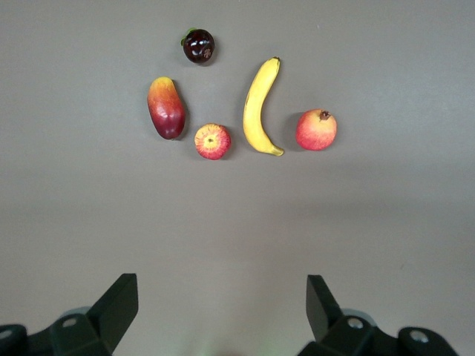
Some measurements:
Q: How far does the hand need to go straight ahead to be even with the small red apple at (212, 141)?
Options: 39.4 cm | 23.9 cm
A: 39.4 cm
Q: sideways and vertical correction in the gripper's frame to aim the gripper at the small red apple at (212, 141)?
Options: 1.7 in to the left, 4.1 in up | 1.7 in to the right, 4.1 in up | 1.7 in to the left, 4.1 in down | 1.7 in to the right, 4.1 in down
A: 1.7 in to the left, 4.1 in up
